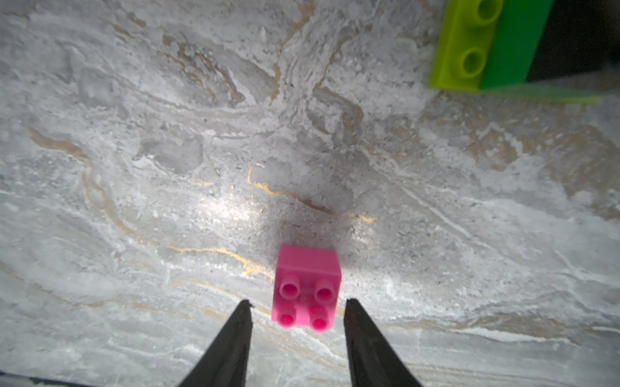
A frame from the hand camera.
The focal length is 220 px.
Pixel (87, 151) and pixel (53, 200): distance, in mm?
37 millimeters
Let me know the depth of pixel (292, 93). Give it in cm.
10.0 centimeters
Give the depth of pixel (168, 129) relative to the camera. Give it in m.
0.107 meters
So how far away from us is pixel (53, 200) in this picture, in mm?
119 millimeters
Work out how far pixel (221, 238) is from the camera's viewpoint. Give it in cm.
12.1 centimeters
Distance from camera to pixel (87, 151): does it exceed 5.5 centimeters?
yes
